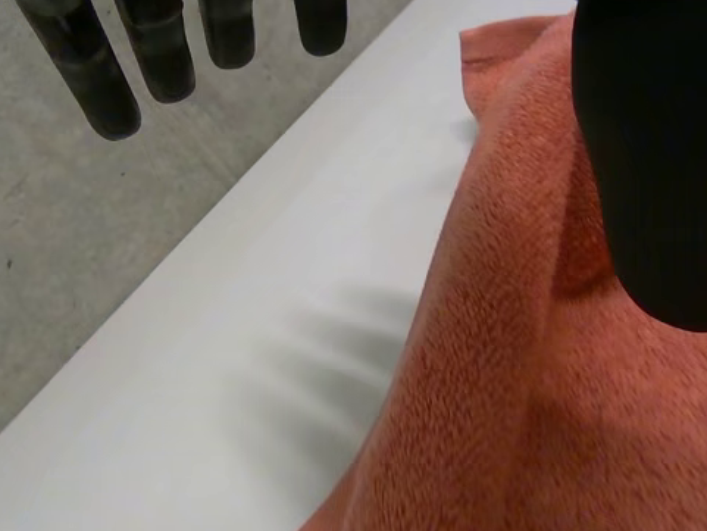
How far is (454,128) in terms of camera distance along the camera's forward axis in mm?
368

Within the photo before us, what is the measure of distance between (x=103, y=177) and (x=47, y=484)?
0.29m

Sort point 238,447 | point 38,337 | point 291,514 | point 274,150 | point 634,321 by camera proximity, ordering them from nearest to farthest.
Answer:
point 634,321 → point 291,514 → point 238,447 → point 38,337 → point 274,150

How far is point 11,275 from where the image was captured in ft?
1.67

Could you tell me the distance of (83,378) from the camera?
0.48 meters

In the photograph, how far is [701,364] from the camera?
0.558ft

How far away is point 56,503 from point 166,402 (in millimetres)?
92

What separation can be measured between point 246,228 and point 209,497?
0.875 ft

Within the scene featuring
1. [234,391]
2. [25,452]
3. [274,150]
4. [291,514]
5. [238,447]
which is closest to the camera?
[291,514]

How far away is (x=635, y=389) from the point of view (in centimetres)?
17.2

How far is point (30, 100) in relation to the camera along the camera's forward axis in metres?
0.50

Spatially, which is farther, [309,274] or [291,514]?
[309,274]

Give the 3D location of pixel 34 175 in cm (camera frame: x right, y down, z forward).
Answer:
(-29.0, -8.1, 51.0)

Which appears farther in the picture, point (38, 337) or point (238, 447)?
point (38, 337)

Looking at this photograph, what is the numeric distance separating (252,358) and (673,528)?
22.4 cm

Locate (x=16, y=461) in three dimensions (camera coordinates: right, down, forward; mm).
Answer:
(-262, 153, 440)

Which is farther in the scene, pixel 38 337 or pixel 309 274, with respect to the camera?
pixel 38 337

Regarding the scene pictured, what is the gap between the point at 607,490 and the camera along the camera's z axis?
0.508ft

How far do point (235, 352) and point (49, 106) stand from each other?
33.4 centimetres

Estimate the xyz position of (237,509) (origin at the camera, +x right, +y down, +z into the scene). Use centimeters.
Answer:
(-4.8, 10.2, 23.9)

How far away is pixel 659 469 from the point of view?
153mm

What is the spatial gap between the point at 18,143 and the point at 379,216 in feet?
1.18

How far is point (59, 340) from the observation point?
0.54 m
